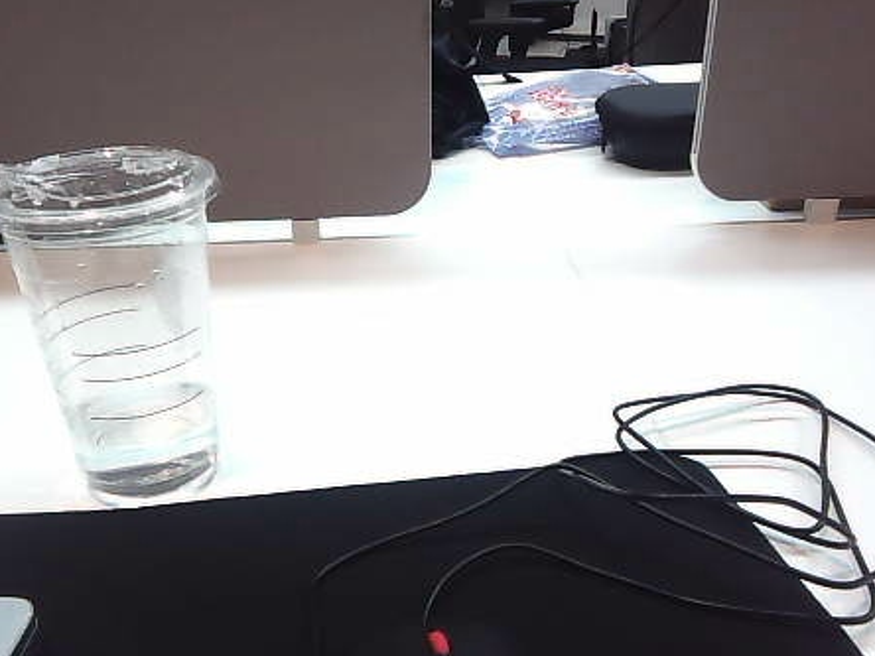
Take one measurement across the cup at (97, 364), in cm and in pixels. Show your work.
True size ~ 15.5 cm
Edges: (97, 150), (97, 497)
Size in the image = 497 - 150 = 347 px
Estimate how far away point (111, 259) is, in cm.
34.7
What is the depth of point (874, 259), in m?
0.625
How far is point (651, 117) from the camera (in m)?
0.817
